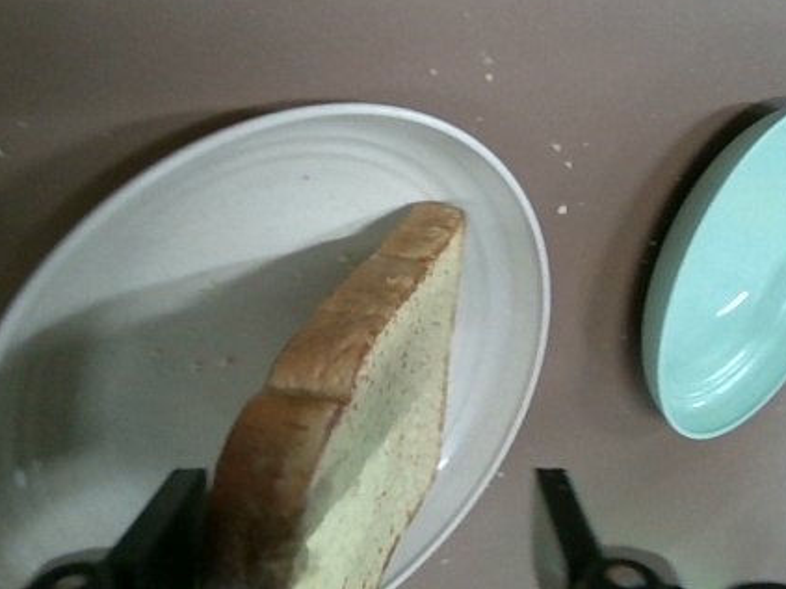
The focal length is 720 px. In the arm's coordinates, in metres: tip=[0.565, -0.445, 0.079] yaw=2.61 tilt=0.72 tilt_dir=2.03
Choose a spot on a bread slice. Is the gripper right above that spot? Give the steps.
Bread slice: pixel (329, 458)
Going straight down, the gripper lands at: (362, 486)
Error right in the image ≈ -0.014 m
Error up in the image ≈ 0.026 m
Image right, in the arm's axes = (cos(yaw), sin(yaw)) = (cos(2.61), sin(2.61)) = (-0.862, 0.507)
Image up, in the arm's axes = (-sin(yaw), cos(yaw)) = (-0.507, -0.862)
Move = error right × image right + error up × image up = -0.014 × (-0.862, 0.507) + 0.026 × (-0.507, -0.862) = (-0.001, -0.030) m
Target = tip + move = (0.565, -0.445) + (-0.001, -0.030) = (0.564, -0.475) m
Length of the move = √((-0.001)² + (-0.030)²) = 0.030 m
Lined up (within 0.02 m)? 0.030 ≥ 0.02, so no
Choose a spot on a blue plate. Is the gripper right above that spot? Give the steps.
Blue plate: pixel (759, 246)
Going straight down, the gripper lands at: (362, 486)
Error right in the image ≈ 0.320 m
Error up in the image ≈ -0.074 m (measured parallel to the ground, though from here the point appears above the landing spot)
Image right, in the arm's axes = (cos(yaw), sin(yaw)) = (cos(2.61), sin(2.61)) = (-0.862, 0.507)
Image up, in the arm's axes = (-sin(yaw), cos(yaw)) = (-0.507, -0.862)
Move = error right × image right + error up × image up = 0.320 × (-0.862, 0.507) + (-0.074) × (-0.507, -0.862) = (-0.238, 0.226) m
Target = tip + move = (0.565, -0.445) + (-0.238, 0.226) = (0.327, -0.219) m
Length of the move = √((-0.238)² + 0.226²) = 0.328 m
Lined up (within 0.02 m)? 0.328 ≥ 0.02, so no
